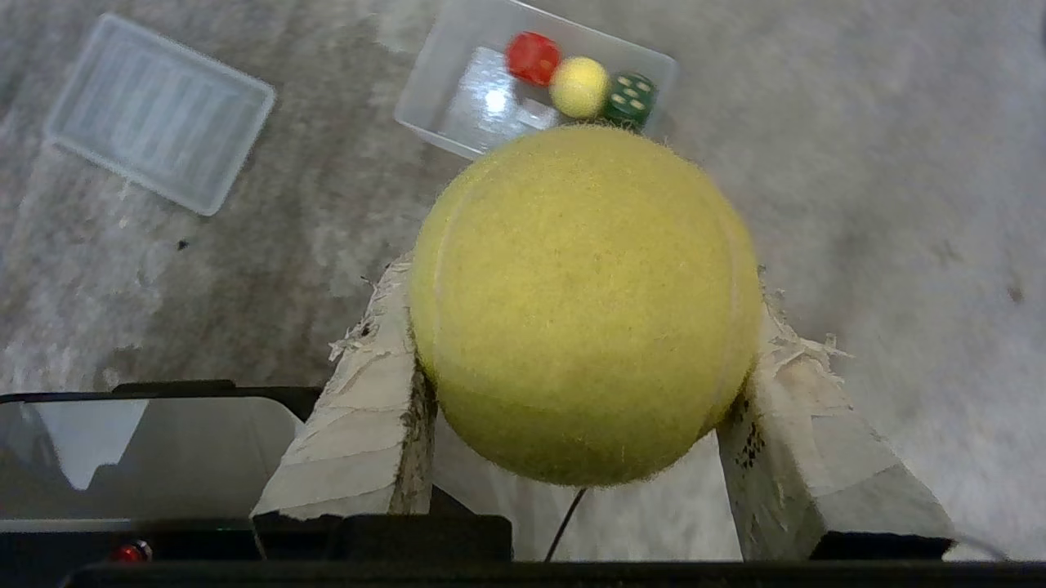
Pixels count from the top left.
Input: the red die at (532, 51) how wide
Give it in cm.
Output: Somewhere near 6.0 centimetres.
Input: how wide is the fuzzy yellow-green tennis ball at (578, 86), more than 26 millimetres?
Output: Yes
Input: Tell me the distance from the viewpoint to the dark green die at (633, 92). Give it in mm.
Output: 586 millimetres from the camera.
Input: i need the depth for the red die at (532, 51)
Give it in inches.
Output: Its depth is about 23.3 inches.
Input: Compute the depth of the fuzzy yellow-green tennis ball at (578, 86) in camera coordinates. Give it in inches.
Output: Looks like 23.1 inches.
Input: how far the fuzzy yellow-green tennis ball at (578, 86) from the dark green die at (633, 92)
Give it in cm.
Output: Around 6.1 centimetres.
